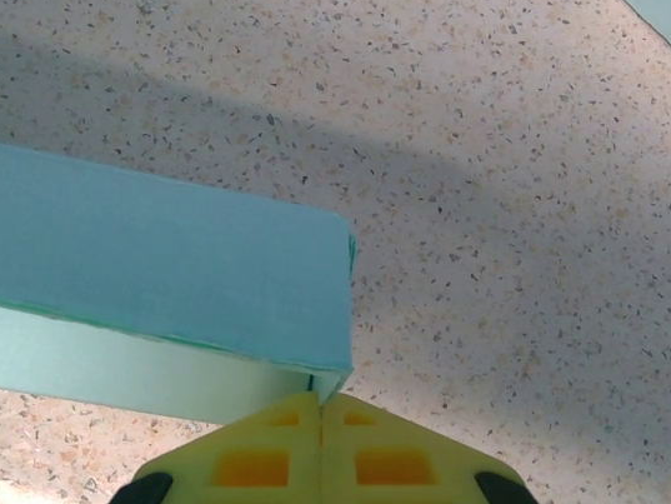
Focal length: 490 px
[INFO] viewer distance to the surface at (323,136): 20.8 cm
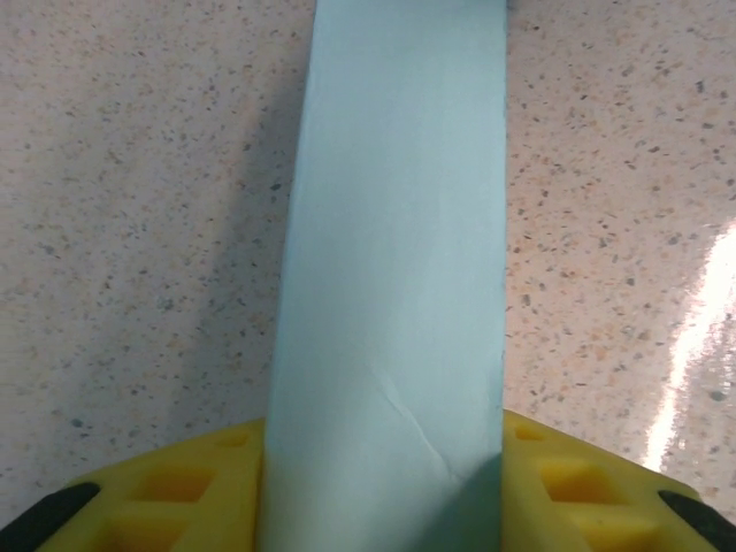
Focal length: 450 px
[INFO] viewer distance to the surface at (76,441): 19.4 cm
